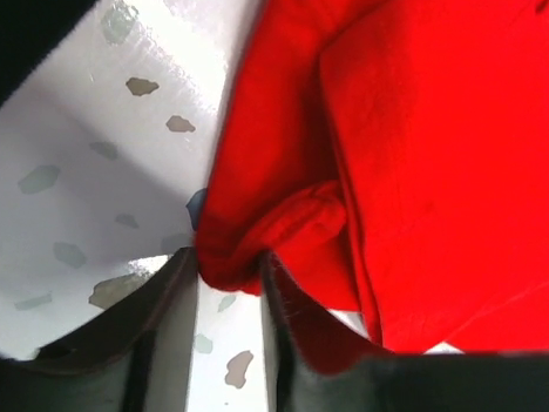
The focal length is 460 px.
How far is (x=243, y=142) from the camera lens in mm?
146

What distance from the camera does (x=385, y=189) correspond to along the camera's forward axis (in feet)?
0.54

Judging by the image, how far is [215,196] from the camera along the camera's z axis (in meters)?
0.15

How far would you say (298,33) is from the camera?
0.14 m

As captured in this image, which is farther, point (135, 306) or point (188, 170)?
point (188, 170)

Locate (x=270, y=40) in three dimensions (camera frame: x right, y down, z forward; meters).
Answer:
(-0.001, -0.050, 0.135)

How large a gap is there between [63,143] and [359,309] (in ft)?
0.43

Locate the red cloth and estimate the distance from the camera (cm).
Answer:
(433, 109), 16.0 cm

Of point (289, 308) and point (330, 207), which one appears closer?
point (289, 308)

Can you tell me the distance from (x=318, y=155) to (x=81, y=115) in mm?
77

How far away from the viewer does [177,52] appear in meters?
0.13

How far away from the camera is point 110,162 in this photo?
0.430 feet

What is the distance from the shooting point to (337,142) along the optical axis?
0.15m

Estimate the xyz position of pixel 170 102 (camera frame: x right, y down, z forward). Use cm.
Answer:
(-3.1, -3.0, 13.2)

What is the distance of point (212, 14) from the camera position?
5.01 inches

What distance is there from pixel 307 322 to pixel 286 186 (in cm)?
7.4

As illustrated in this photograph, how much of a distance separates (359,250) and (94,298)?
94 mm

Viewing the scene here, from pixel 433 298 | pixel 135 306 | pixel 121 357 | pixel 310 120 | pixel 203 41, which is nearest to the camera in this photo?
pixel 121 357
